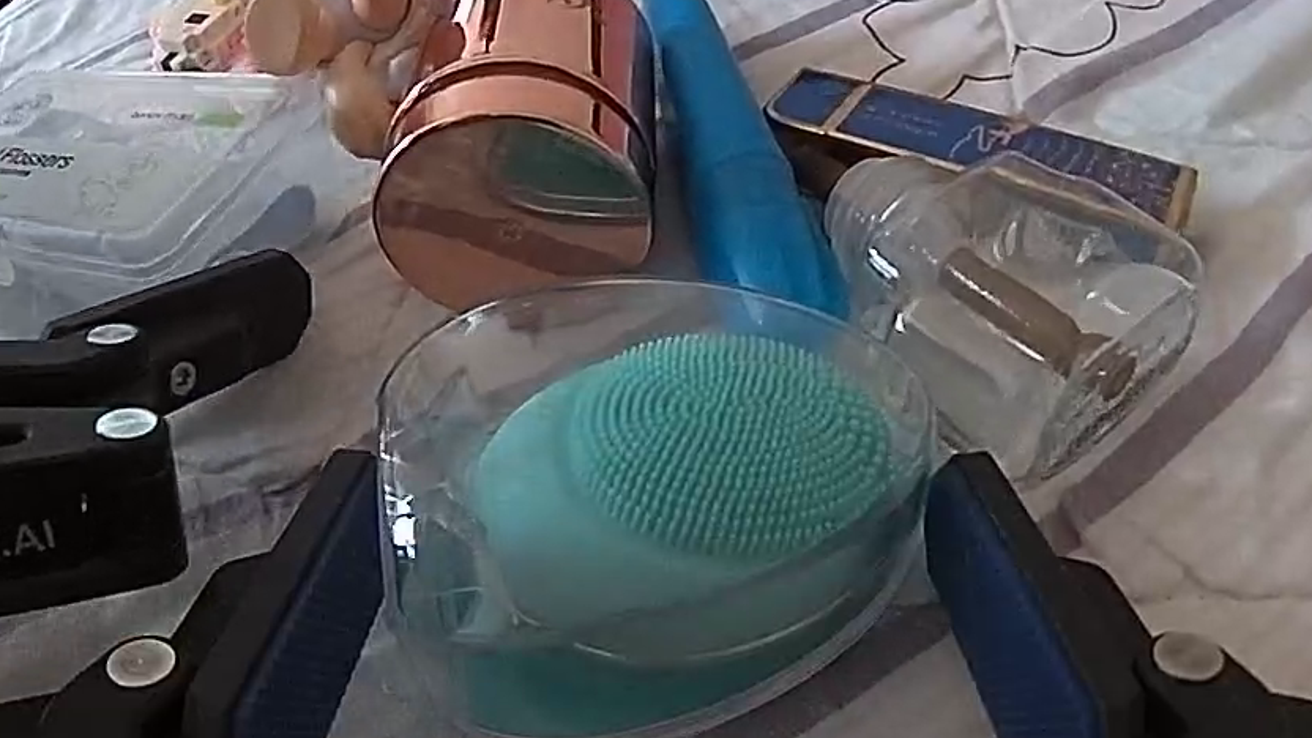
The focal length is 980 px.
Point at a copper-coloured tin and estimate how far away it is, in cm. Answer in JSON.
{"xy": [518, 155], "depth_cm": 14.3}
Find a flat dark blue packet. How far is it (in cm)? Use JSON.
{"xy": [991, 139], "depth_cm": 16.0}
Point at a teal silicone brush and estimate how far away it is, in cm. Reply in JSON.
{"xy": [675, 486], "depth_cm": 10.6}
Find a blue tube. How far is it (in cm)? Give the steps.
Pixel: (738, 139)
Opposite edges: (680, 175), (770, 131)
Span in the image = sqrt((770 - 680)**2 + (175 - 131)**2) = 100 px
Physical span ~ 1.6 cm
Depth = focal length * physical span / span in the image = 980 * 1.6 / 100 = 15.7 cm
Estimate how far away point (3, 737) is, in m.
0.06
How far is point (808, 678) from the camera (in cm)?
10.8
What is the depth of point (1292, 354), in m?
0.13
